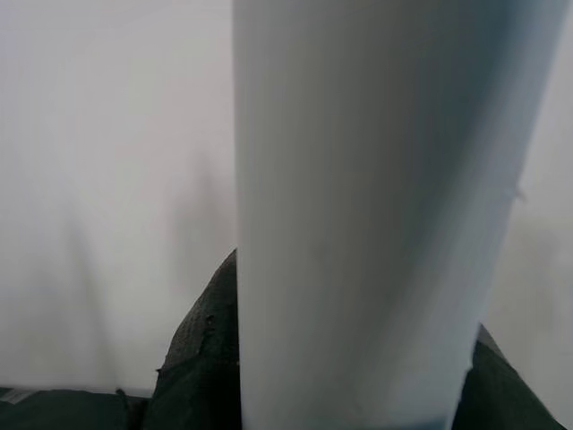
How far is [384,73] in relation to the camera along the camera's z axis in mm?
67

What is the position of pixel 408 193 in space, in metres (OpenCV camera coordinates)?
(0.020, -0.003, 0.061)

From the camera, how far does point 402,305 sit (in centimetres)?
6.2

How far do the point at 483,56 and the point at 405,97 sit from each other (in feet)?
0.08

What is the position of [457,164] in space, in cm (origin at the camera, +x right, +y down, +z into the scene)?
(3.1, -0.9, 6.7)

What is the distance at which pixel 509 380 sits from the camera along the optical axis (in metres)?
0.07

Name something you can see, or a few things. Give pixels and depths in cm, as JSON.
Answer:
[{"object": "leg", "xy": [366, 215], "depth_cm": 6.1}]

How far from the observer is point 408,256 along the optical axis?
0.06 m

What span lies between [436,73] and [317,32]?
0.04m

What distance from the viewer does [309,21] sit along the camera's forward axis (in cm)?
10.0

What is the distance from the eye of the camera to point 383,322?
0.201 feet

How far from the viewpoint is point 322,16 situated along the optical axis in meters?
0.09

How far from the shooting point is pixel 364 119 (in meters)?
0.07
